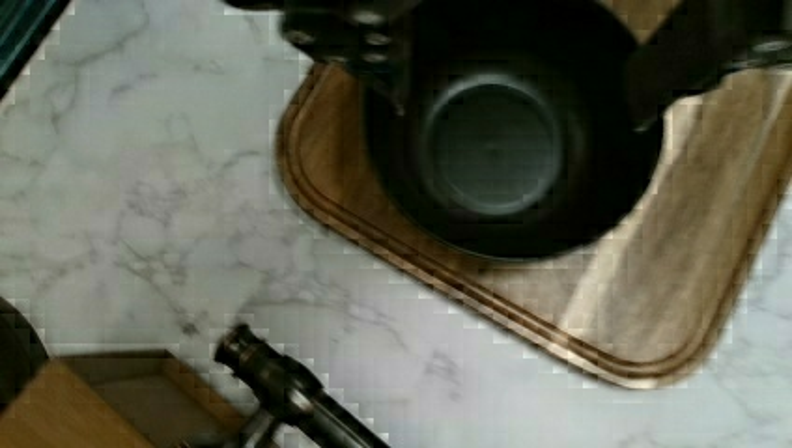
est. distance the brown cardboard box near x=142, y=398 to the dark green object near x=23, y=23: 30.1 centimetres
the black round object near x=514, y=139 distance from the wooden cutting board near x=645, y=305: 13.6 centimetres
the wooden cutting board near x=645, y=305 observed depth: 36.7 centimetres
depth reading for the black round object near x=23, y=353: 36.9 centimetres
